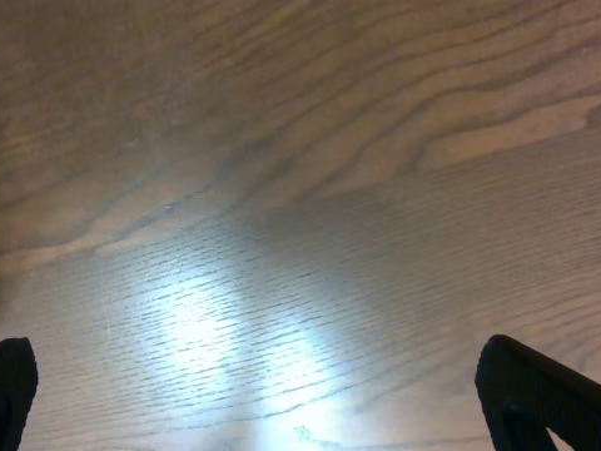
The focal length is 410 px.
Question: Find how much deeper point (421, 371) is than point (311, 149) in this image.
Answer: It's 2.2 inches farther away.

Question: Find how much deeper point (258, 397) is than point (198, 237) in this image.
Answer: It's 1.7 inches farther away.

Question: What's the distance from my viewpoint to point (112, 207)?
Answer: Estimated at 10.4 inches.

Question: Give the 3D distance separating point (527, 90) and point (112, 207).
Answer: I'd say 10.6 inches.

